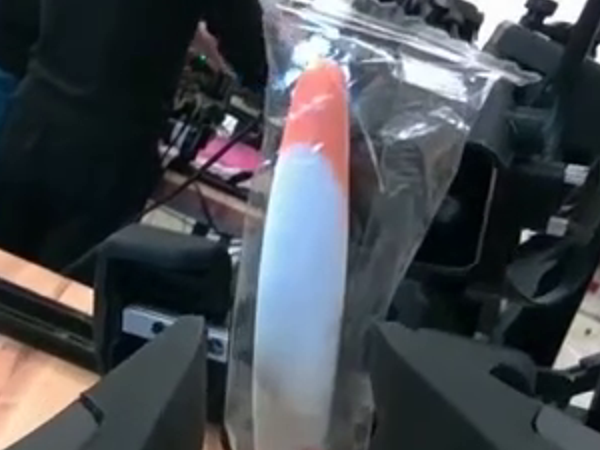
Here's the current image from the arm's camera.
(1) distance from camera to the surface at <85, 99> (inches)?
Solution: 49.3 inches
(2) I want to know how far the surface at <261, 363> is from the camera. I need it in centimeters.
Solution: 10.1 centimeters
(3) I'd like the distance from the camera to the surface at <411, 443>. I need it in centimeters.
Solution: 8.7 centimeters
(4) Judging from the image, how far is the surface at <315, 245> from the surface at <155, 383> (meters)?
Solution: 0.035 meters
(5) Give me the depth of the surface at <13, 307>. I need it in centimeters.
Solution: 62.9 centimeters
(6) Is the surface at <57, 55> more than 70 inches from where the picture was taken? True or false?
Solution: false
